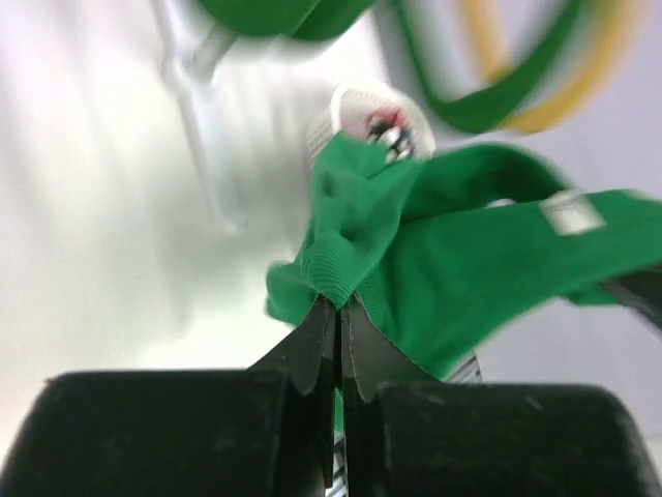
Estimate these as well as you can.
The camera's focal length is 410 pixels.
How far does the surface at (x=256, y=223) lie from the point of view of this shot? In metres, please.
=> Around 0.494 metres
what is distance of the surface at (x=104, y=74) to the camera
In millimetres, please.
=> Around 399 millimetres
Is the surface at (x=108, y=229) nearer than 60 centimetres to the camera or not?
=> Yep
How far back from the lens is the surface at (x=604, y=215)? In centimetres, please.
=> Around 17.8 centimetres
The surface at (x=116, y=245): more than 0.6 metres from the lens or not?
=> Nope
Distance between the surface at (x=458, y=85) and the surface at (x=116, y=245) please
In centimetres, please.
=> Around 64.3 centimetres
